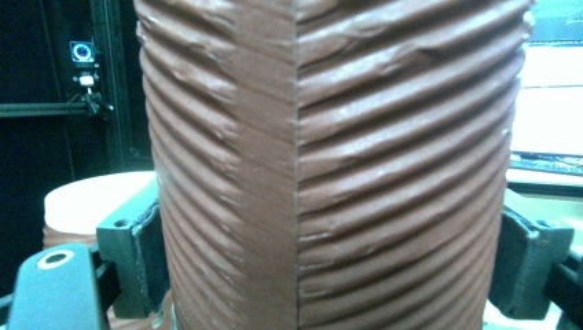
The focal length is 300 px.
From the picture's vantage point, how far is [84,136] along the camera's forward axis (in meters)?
1.20

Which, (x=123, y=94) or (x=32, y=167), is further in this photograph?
(x=123, y=94)

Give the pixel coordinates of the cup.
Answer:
(330, 165)

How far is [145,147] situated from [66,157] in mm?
318

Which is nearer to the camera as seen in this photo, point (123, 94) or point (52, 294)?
point (52, 294)

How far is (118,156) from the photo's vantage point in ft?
4.33

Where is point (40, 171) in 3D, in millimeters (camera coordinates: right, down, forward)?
(-874, 23, 1036)

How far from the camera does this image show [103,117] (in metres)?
1.22

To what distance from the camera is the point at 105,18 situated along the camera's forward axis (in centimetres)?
116.0

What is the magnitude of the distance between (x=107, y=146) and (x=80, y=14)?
20.62 inches

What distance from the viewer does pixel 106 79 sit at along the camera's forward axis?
1.19 metres

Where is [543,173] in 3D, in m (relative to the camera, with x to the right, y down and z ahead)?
(1.190, 0.044, 1.394)

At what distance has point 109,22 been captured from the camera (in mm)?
1173

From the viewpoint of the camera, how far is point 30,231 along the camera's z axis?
1.02 m

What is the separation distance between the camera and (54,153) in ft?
3.55

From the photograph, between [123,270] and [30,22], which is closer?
[123,270]

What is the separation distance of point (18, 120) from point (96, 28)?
0.46 m

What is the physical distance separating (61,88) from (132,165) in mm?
410
